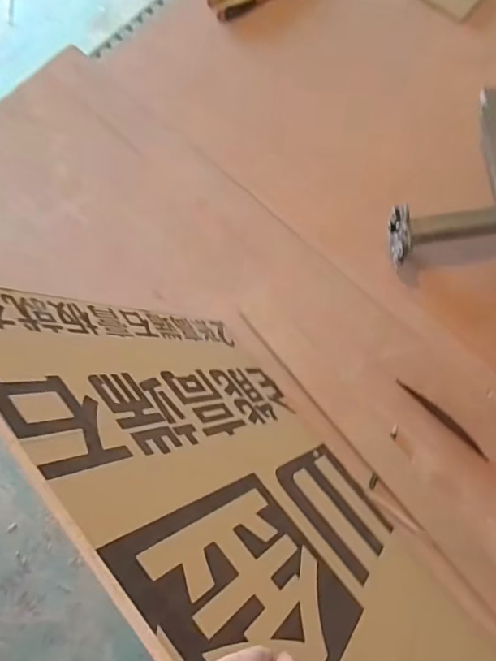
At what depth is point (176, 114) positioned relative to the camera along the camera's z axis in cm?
87.6

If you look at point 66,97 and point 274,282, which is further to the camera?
point 66,97

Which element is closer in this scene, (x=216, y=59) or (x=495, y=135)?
(x=495, y=135)

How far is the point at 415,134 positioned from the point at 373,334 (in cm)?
30.4

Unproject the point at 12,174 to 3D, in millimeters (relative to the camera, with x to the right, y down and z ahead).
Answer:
(-357, -233, 853)

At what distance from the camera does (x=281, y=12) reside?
0.887 m

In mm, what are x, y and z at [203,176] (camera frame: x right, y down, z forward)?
(-65, -234, 833)

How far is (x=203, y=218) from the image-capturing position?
0.814 metres

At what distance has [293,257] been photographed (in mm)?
762

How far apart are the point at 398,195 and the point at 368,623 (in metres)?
0.575

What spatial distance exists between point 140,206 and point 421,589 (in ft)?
2.207

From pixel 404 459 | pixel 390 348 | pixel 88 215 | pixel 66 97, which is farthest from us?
pixel 66 97

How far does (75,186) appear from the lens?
84.7 centimetres

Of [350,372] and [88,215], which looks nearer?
[350,372]

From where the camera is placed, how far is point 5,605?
1.320 meters

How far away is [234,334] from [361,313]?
0.611 feet

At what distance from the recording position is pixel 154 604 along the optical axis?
0.284m

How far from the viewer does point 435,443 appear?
0.646m

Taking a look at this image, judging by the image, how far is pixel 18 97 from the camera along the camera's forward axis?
906 mm

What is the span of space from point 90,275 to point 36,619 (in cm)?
105.2

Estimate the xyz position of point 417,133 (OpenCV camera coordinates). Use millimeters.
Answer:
(252, -286, 768)

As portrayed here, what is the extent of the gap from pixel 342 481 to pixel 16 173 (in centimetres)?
67.9

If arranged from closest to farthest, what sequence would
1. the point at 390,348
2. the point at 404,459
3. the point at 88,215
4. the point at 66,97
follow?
the point at 404,459
the point at 390,348
the point at 88,215
the point at 66,97
